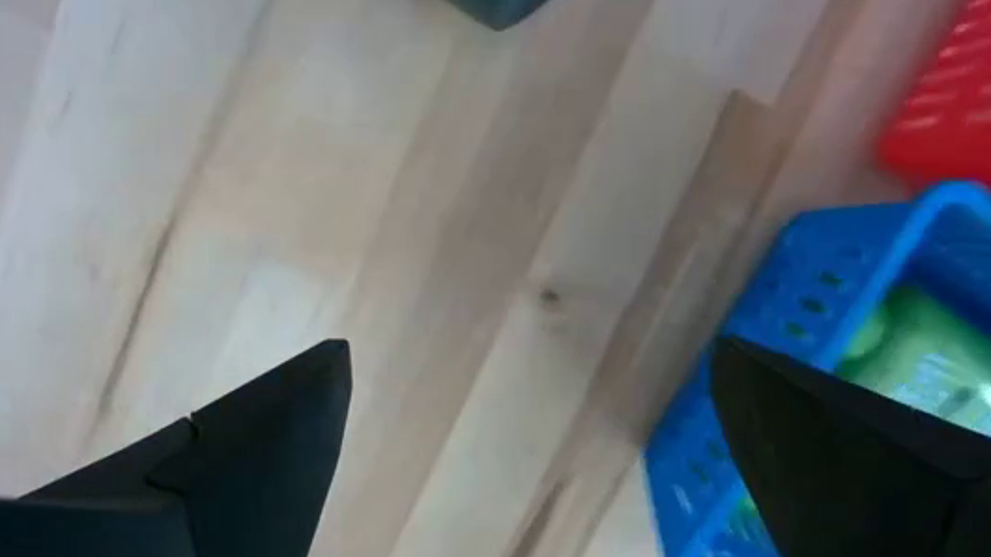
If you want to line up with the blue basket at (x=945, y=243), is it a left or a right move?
right
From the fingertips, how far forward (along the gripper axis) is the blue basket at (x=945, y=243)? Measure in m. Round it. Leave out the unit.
0.04
